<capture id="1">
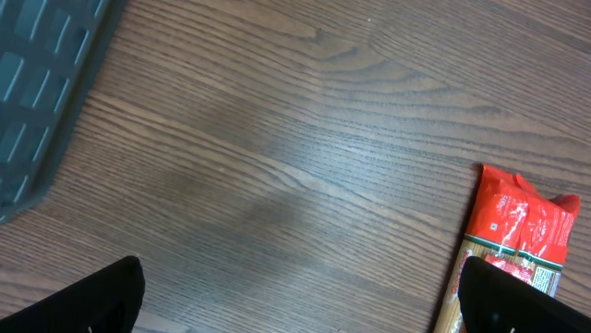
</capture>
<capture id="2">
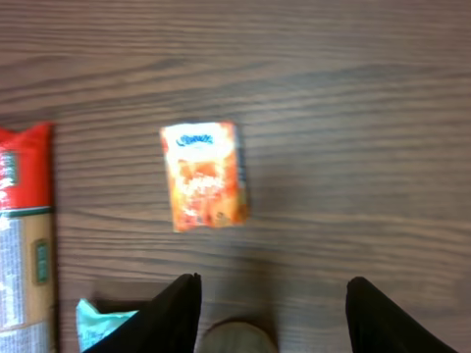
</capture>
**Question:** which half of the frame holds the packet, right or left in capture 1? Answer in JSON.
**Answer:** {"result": "right"}

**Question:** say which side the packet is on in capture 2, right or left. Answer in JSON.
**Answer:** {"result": "left"}

